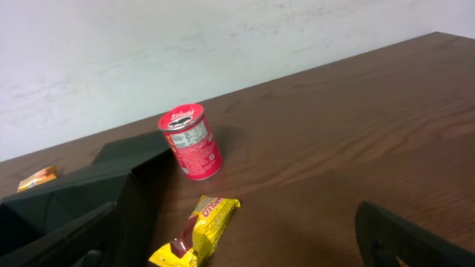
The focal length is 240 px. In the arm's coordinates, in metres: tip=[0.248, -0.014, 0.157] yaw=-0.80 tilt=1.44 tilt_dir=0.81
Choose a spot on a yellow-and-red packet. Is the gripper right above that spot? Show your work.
Yellow-and-red packet: at (198, 230)
Where the gripper would land: below the picture
Error right in the picture ~ -0.086 m
Error up in the picture ~ 0.108 m
Picture right, in the arm's axes = (cos(yaw), sin(yaw)) = (cos(-0.80), sin(-0.80)) = (0.697, -0.717)
Picture up, in the arm's axes = (-sin(yaw), cos(yaw)) = (0.717, 0.697)
Move = error right * picture right + error up * picture up = -0.086 * (0.697, -0.717) + 0.108 * (0.717, 0.697) = (0.017, 0.137) m
New position = tip + move = (0.248, -0.014) + (0.017, 0.137) = (0.265, 0.123) m
Distance to move = sqrt(0.017**2 + 0.137**2) = 0.138 m
Lined up (within 0.02 m)? 0.138 >= 0.02, so no
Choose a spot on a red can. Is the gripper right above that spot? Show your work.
Red can: at (191, 142)
Where the gripper would land: below the picture
Error right in the picture ~ -0.094 m
Error up in the picture ~ 0.221 m
Picture right, in the arm's axes = (cos(yaw), sin(yaw)) = (cos(-0.80), sin(-0.80)) = (0.697, -0.717)
Picture up, in the arm's axes = (-sin(yaw), cos(yaw)) = (0.717, 0.697)
Move = error right * picture right + error up * picture up = -0.094 * (0.697, -0.717) + 0.221 * (0.717, 0.697) = (0.093, 0.221) m
New position = tip + move = (0.248, -0.014) + (0.093, 0.221) = (0.341, 0.207) m
Distance to move = sqrt(0.093**2 + 0.221**2) = 0.240 m
Lined up (within 0.02 m)? 0.240 >= 0.02, so no
